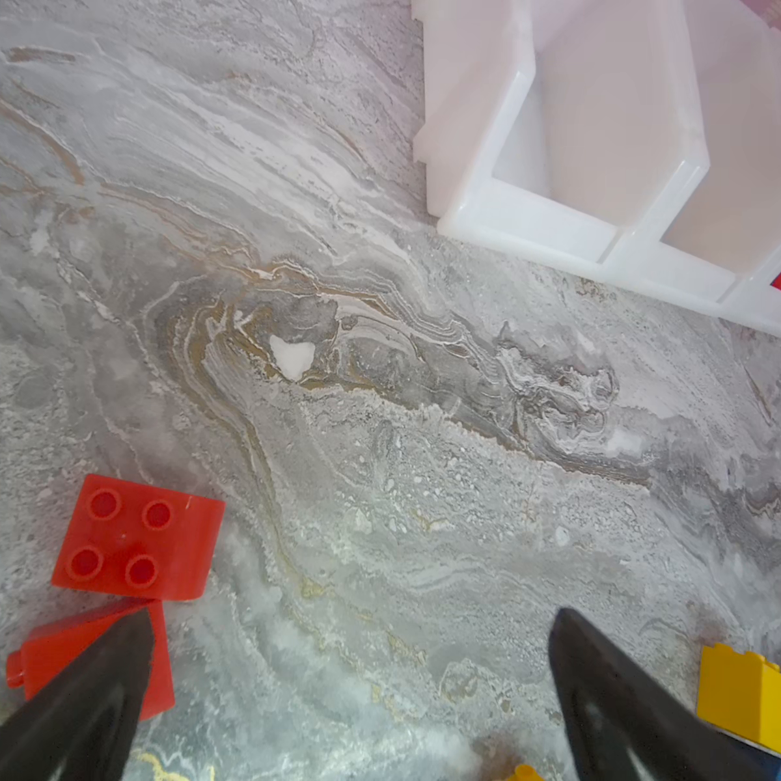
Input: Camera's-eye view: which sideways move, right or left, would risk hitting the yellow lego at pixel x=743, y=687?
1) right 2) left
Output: 1) right
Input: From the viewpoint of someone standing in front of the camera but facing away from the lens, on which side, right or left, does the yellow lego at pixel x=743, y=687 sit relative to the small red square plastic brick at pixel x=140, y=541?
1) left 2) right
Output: 2) right
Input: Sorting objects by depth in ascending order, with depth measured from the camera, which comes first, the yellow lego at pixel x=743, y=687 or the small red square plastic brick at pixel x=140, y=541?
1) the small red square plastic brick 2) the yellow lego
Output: 1) the small red square plastic brick
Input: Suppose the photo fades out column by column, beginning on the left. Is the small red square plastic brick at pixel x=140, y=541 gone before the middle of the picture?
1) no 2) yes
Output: 2) yes
